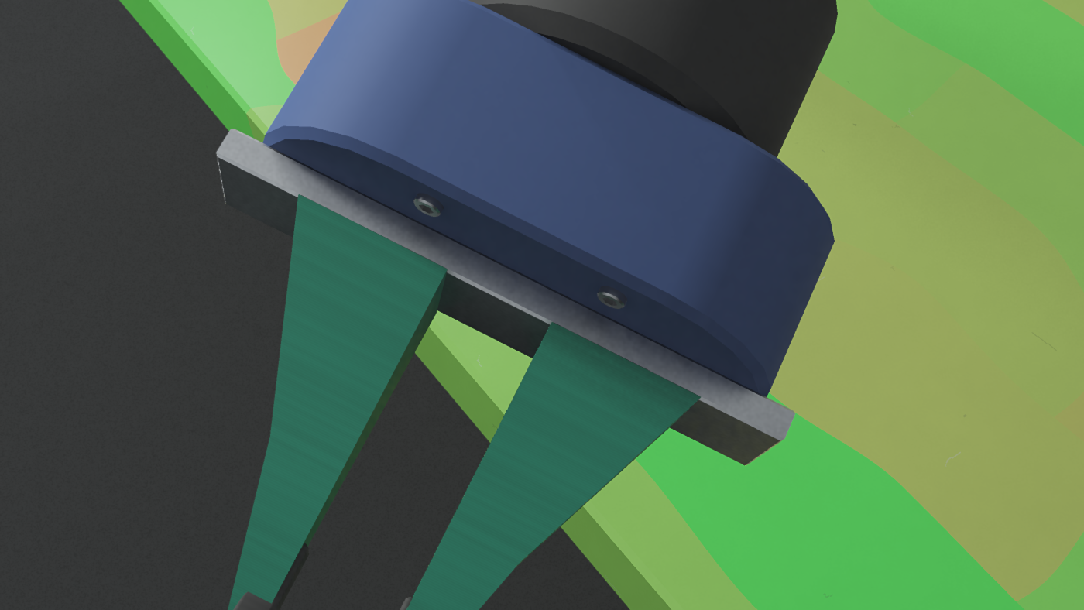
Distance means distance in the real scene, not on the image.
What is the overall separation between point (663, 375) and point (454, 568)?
1.89 inches

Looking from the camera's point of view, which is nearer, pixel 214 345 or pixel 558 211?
pixel 558 211

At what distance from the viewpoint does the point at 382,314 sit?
0.238 metres

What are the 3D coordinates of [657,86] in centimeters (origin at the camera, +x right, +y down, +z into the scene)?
(1.9, -3.7, 23.8)

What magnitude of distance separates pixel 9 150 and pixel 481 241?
1.353 meters

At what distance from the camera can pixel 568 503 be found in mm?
235

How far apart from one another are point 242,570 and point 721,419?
85 millimetres

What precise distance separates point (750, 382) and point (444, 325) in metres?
0.214

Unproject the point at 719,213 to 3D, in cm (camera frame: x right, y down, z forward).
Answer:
(2.9, -1.5, 23.3)

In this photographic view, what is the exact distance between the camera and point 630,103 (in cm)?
23.7

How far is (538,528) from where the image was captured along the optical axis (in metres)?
0.234

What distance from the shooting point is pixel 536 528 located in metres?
0.234

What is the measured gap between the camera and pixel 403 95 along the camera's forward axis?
0.232 metres

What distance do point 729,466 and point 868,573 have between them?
0.163ft

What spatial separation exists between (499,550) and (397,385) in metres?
1.067

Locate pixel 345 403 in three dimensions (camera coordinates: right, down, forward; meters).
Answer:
(-0.033, 0.016, 0.235)

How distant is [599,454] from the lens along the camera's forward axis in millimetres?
237

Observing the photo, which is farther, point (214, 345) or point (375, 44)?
point (214, 345)

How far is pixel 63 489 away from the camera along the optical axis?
1.220 m

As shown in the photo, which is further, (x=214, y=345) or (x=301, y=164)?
(x=214, y=345)

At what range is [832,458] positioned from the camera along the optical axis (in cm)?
41.6
